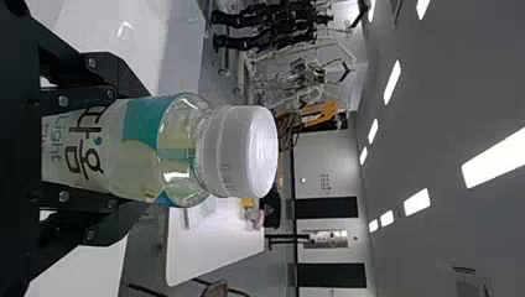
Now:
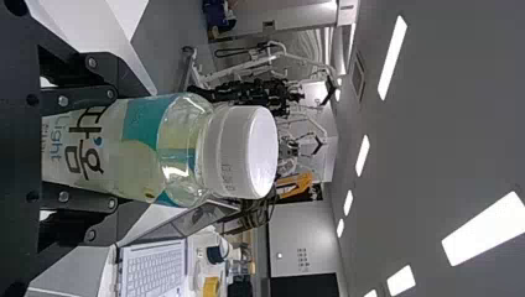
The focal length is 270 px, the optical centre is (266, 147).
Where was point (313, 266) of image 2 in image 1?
[335, 190]
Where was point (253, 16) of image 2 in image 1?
out of view
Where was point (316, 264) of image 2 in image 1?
[338, 188]
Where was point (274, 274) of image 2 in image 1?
[298, 196]
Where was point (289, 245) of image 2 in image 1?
[312, 171]
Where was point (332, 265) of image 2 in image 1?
[353, 189]
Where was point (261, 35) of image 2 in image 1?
out of view
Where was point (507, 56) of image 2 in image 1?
out of view
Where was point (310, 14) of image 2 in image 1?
out of view
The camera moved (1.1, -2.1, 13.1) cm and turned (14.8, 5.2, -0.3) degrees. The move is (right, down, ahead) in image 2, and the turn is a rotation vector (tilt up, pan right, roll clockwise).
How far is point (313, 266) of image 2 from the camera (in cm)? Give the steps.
In image 1: (335, 190)
Lens distortion: small
Without the rotation = (335, 190) rotated by (-14.8, -5.2, 0.3) degrees = (313, 265)
Disparity in y = 265 - 266 = -1 px, too small to triangulate
Estimated depth ~ 794.0 cm
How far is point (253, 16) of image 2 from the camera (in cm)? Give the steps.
In image 1: out of view, so can't triangulate
Estimated depth ~ 508.4 cm
